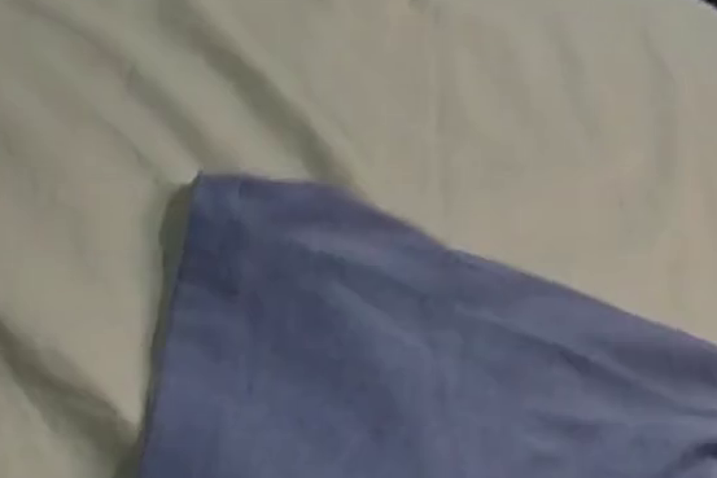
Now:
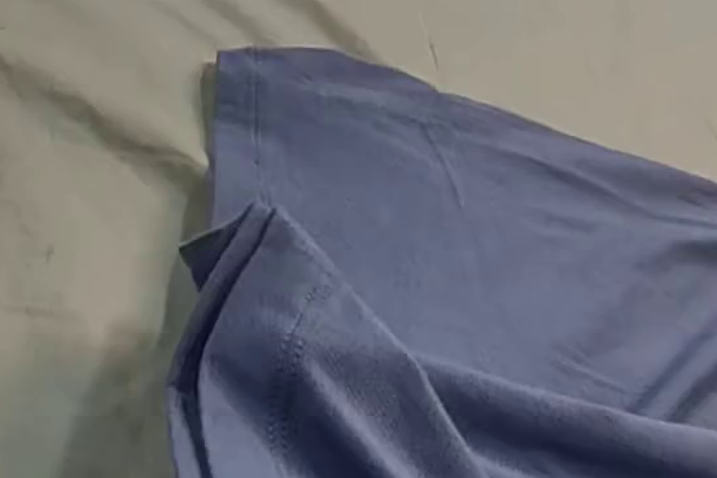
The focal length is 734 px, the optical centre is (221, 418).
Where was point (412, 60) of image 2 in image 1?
[414, 212]
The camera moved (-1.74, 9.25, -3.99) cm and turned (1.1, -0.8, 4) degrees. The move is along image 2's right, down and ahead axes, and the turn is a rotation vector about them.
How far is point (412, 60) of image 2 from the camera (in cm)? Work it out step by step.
Match in image 1: (414, 212)
Lens distortion: too large to triangulate
Estimated depth ~ 32.7 cm
